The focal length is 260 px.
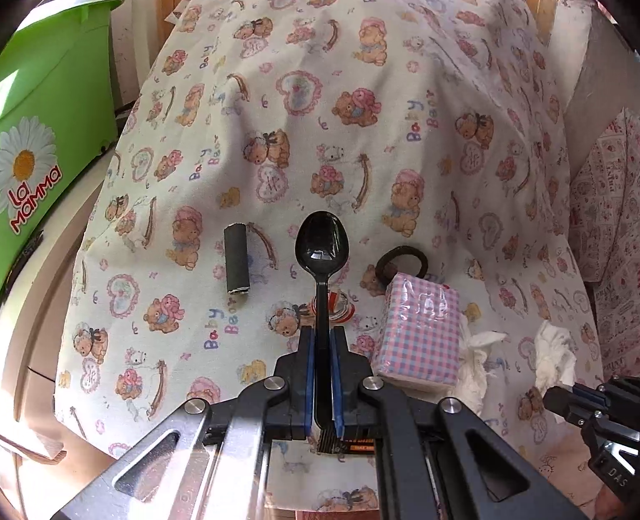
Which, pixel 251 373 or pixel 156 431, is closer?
pixel 156 431

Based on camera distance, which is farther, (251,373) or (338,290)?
(338,290)

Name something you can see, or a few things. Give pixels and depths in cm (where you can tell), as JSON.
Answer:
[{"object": "green plastic tub", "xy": [41, 113]}, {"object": "tabletop", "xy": [303, 127], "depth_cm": 16.6}, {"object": "black spoon", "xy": [321, 256], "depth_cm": 13.9}]

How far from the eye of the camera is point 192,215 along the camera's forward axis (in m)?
0.170

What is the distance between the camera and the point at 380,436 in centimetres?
6.2

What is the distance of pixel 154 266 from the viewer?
172 mm

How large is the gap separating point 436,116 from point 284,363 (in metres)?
0.177

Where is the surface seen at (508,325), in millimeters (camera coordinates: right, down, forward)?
(172, 58, 181)

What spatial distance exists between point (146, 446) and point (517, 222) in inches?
12.03

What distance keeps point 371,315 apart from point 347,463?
0.105 m

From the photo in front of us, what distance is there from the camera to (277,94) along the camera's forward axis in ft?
0.514

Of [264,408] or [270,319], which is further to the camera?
[270,319]

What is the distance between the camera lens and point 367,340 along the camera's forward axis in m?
0.168

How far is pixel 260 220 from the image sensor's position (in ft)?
0.615

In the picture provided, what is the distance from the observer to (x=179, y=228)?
170 mm

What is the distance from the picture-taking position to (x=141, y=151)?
19.0 cm

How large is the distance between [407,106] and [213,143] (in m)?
0.144

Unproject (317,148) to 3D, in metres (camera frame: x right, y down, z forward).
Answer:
(-0.002, -0.080, 0.172)
